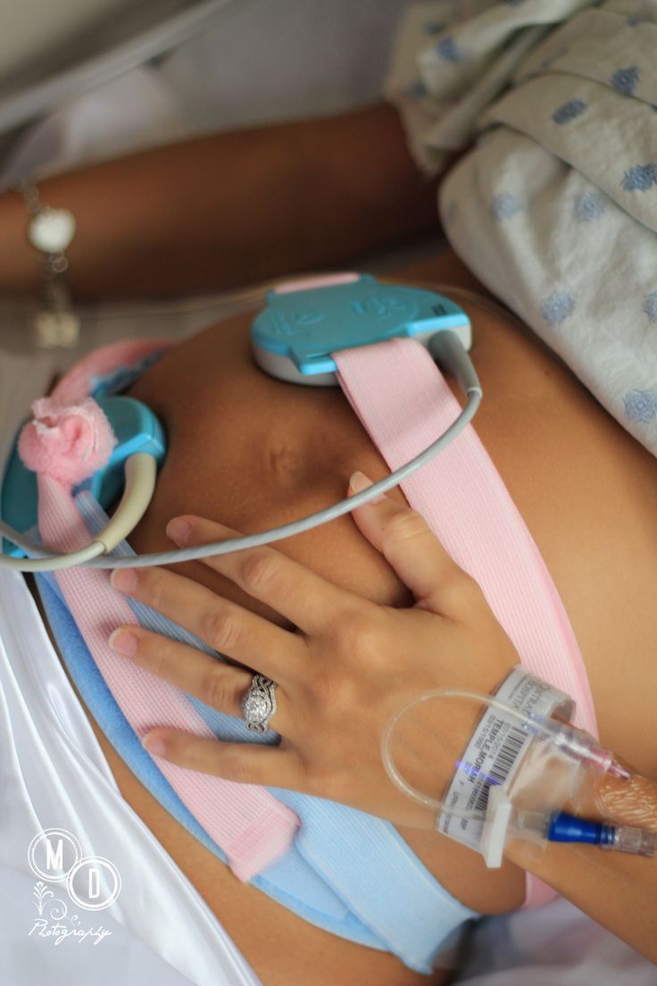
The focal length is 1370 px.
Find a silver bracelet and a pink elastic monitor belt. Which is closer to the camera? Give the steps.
Silver bracelet: at (53, 271), depth ≈ 70.8 cm
Pink elastic monitor belt: at (466, 513), depth ≈ 50.3 cm
Comparison: 50.3 < 70.8
Answer: pink elastic monitor belt
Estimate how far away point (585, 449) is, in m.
0.531
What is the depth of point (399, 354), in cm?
52.7
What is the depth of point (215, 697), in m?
0.490
